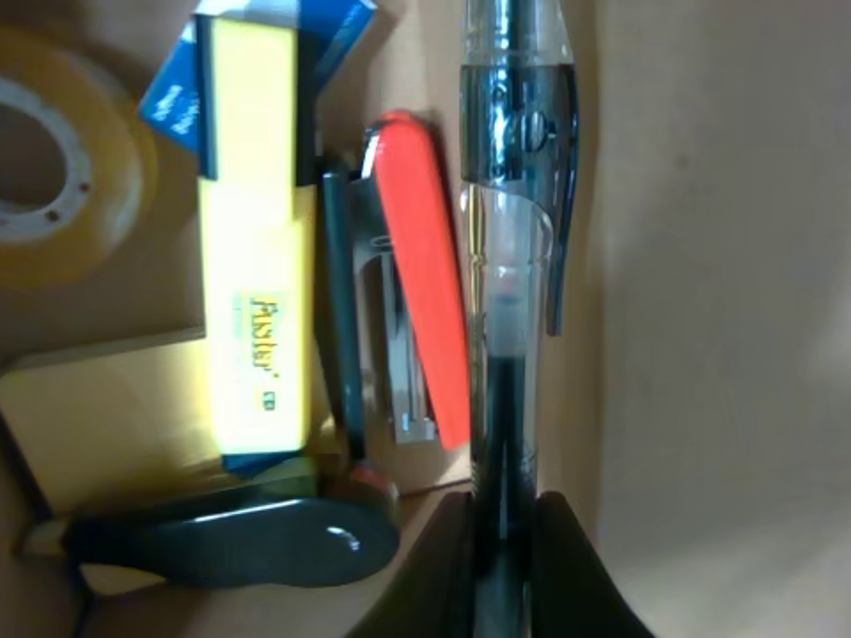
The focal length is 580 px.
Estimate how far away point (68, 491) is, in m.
0.16
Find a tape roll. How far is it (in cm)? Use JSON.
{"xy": [7, 245], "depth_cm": 12.7}
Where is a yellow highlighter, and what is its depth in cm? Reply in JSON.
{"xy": [256, 117], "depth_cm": 11.7}
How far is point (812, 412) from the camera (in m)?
0.11
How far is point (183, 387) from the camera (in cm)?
15.8
